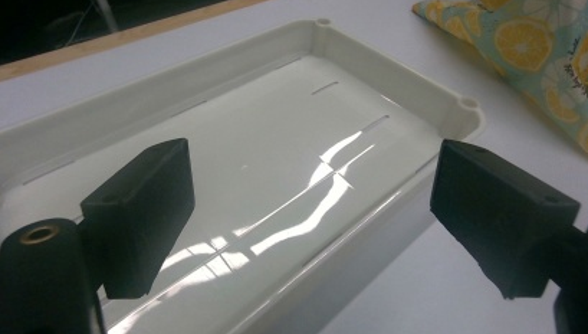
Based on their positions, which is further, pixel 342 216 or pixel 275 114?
pixel 275 114

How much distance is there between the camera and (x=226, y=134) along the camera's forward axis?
262mm

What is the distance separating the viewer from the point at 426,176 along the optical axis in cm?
19.9

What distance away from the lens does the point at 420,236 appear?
207 mm

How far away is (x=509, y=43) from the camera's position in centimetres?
29.0

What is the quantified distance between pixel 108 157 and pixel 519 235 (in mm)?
260

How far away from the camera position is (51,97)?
0.29 m

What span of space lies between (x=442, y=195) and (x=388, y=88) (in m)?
0.22

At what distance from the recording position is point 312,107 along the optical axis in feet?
0.94

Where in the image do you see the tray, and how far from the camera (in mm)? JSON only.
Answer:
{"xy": [363, 223], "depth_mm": 176}

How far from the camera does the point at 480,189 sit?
0.264 ft

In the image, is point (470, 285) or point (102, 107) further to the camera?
point (102, 107)

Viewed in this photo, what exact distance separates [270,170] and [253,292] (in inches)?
3.60

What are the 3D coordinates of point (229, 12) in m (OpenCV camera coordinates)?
(-0.087, -0.208, 0.418)

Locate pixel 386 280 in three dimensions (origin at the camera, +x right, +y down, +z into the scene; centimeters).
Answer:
(5.5, 6.8, 18.7)

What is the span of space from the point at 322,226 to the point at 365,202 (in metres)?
0.04

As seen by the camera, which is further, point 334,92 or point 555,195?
point 334,92

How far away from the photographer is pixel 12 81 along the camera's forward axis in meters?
0.30
